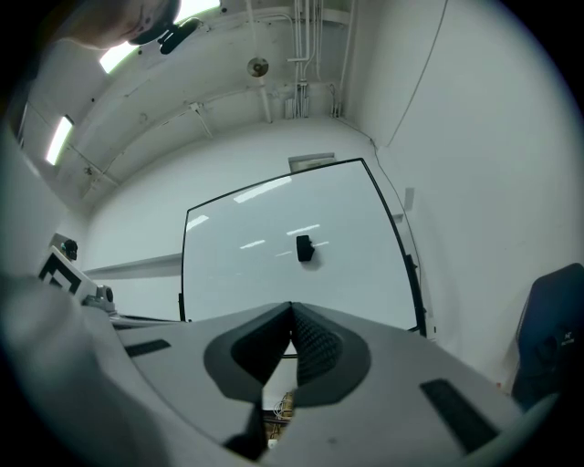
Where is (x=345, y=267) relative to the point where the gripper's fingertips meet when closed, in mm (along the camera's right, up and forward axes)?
(220, -89, 429)

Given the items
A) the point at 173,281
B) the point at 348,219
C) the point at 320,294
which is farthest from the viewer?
the point at 173,281

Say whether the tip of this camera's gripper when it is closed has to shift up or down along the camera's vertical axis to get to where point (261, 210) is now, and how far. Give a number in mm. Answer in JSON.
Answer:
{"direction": "up", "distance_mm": 171}

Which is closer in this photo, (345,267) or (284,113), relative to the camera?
(345,267)

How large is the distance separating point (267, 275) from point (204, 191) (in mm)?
1121

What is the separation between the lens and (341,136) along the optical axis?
1316mm

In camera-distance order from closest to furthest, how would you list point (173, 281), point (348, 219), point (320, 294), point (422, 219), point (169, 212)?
point (320, 294)
point (348, 219)
point (422, 219)
point (173, 281)
point (169, 212)

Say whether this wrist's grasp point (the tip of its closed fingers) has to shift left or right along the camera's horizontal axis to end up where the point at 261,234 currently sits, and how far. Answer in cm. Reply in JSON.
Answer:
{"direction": "left", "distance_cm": 14.6}

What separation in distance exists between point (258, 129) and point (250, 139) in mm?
214

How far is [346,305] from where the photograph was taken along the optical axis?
1.603 ft

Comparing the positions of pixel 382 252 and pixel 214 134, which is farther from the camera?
pixel 214 134

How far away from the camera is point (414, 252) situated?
93.6 centimetres

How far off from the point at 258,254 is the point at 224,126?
184.5cm

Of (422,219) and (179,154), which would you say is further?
(179,154)

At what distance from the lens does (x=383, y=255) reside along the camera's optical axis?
51.9cm

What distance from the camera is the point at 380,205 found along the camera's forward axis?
0.586m

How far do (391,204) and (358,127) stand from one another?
1126 millimetres

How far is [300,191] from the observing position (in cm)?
68.9

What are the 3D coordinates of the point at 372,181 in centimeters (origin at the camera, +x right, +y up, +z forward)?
(41.0, 26.4, 63.1)

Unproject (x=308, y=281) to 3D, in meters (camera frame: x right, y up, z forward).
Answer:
(0.064, -0.198, 0.545)

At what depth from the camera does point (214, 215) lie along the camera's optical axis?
0.755 metres

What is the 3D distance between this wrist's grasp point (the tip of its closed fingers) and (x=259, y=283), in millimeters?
521

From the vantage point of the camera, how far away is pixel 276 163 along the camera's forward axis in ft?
3.983

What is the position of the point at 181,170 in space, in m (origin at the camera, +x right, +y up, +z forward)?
(-1.353, 0.761, 1.309)

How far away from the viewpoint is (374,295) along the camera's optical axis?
0.477m

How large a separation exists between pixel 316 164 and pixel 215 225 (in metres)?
1.014

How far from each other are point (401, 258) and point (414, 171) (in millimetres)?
855
